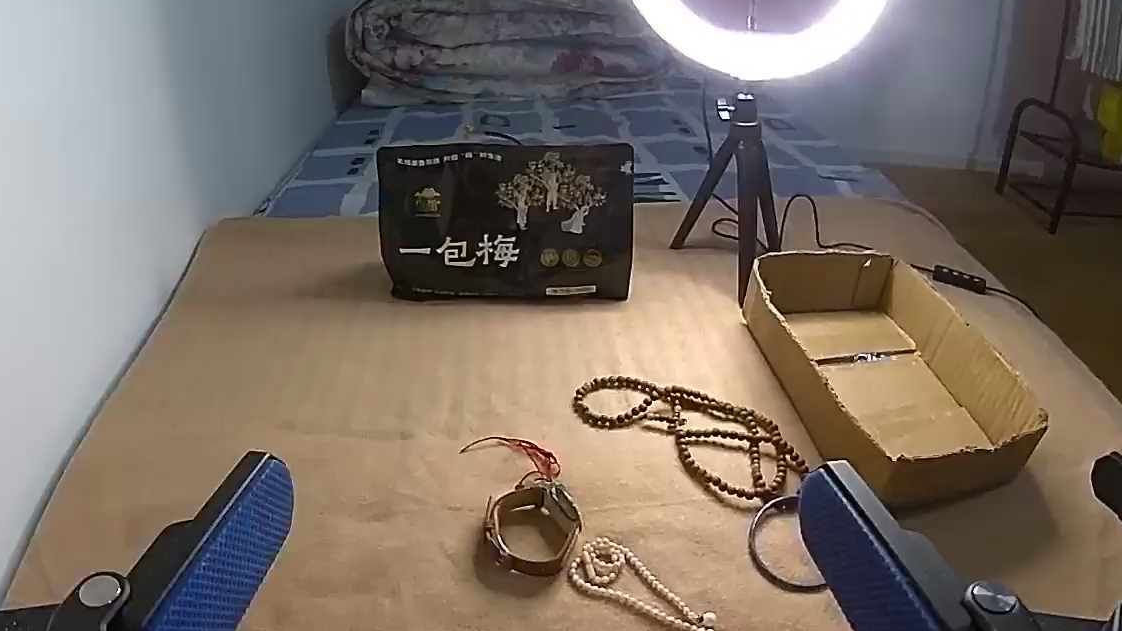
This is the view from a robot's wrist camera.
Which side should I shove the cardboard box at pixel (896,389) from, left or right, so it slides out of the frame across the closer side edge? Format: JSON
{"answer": "left"}
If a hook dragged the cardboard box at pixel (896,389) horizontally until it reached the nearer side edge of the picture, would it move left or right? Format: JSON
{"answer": "right"}
